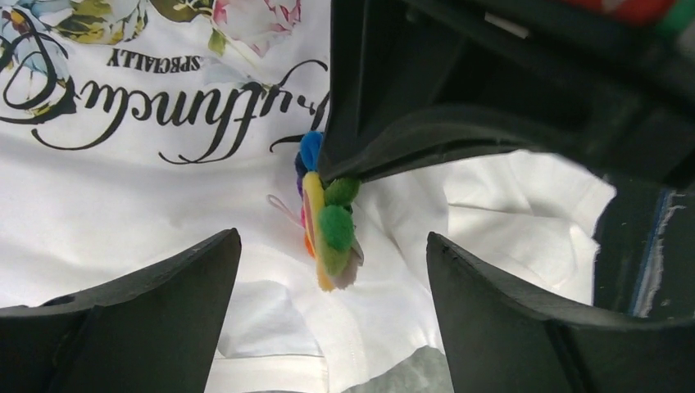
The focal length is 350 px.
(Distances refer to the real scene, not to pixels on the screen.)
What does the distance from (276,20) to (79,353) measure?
0.179m

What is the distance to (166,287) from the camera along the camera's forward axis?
90 millimetres

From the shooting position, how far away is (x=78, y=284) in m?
0.200

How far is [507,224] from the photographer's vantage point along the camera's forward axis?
220 millimetres

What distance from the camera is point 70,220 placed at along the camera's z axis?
0.633 ft

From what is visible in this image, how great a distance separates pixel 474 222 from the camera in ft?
0.737

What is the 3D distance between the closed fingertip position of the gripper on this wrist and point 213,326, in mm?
55

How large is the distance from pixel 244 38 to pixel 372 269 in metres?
0.155

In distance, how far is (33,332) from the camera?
5.2cm

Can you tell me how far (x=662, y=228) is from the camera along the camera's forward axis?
0.829 ft

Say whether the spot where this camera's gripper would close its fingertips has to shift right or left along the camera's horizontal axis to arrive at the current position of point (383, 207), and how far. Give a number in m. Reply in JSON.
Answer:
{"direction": "right", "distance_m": 0.026}

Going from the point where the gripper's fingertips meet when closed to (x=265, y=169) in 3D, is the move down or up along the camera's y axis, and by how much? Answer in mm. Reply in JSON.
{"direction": "up", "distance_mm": 34}

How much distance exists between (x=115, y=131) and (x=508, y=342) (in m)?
0.205

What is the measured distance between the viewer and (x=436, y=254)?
133 millimetres

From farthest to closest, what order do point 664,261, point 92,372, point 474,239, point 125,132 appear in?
point 664,261 > point 474,239 > point 125,132 > point 92,372

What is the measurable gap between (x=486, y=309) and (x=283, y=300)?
0.158 m

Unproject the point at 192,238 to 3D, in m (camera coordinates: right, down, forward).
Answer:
(-0.090, 0.023, 0.205)

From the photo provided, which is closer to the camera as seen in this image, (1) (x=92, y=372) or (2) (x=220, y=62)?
(1) (x=92, y=372)

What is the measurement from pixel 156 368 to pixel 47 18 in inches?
6.81

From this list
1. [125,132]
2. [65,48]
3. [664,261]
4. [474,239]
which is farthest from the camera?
[664,261]

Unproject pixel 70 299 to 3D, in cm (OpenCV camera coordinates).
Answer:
(-6.1, 2.2, 7.8)

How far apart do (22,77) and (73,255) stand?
96 mm

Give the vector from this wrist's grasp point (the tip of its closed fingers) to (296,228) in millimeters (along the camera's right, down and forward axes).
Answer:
(-24, 1, 64)

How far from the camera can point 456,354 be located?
10.9 centimetres

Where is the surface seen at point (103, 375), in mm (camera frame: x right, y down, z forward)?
(-47, 34, 67)

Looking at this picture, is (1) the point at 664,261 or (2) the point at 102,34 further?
(1) the point at 664,261

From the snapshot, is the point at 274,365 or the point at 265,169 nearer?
the point at 265,169
